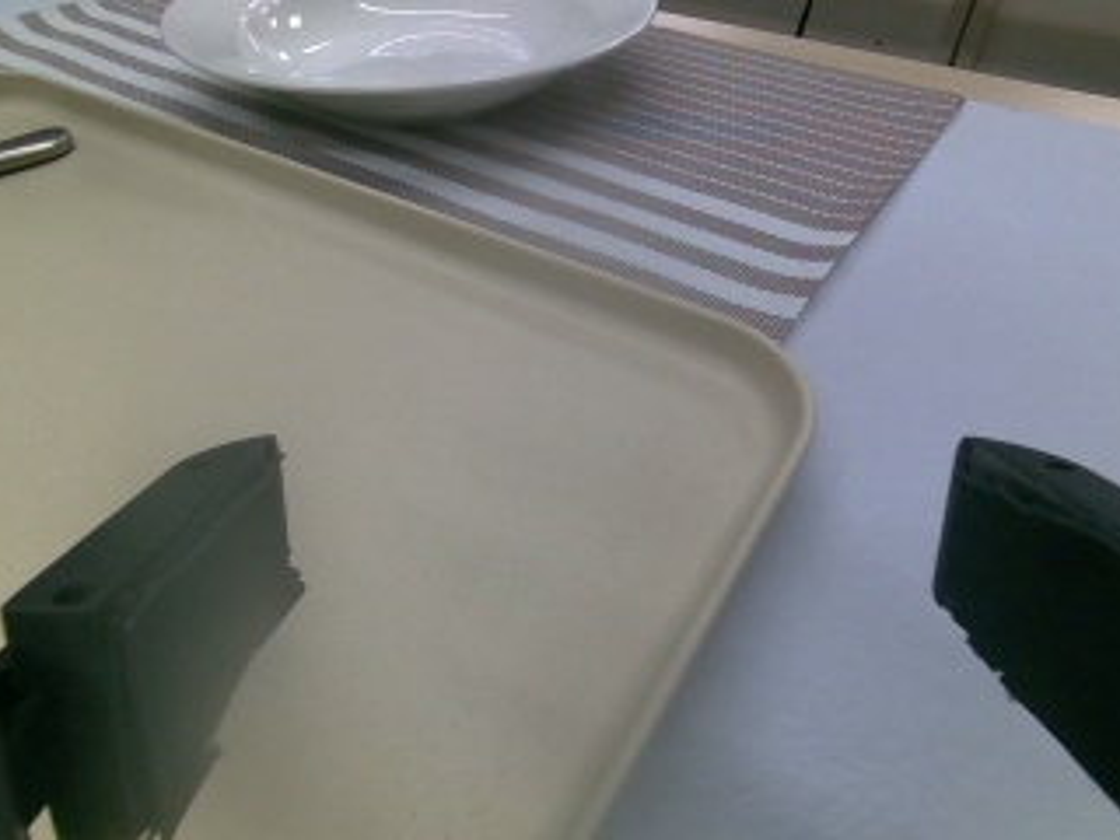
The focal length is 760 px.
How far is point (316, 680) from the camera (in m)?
0.142
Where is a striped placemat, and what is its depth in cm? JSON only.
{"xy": [698, 166], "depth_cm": 28.2}
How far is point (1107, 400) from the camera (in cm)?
19.6
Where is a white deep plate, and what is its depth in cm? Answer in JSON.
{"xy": [376, 61], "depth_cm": 35.6}
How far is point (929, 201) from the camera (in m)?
0.267
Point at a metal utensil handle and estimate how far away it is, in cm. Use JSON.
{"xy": [43, 145], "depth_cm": 28.2}
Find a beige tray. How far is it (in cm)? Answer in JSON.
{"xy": [159, 299], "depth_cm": 22.3}
